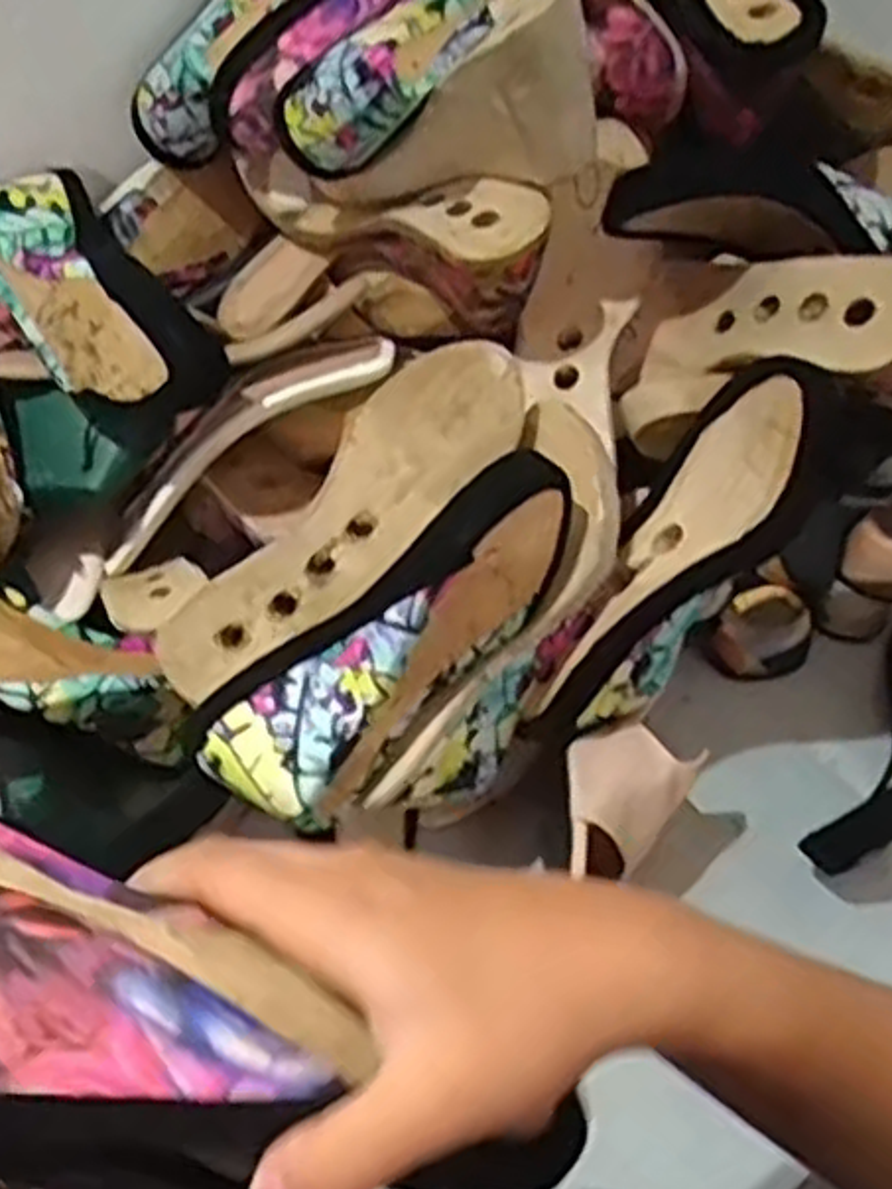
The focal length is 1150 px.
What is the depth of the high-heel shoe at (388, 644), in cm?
54.4
